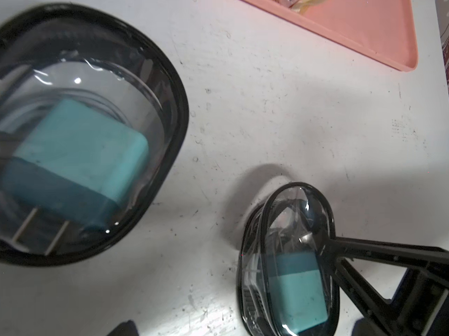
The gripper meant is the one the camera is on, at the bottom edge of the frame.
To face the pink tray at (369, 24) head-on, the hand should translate sixteen centimetres to the right and fourteen centimetres up.
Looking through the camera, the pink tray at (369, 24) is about thirty centimetres away.
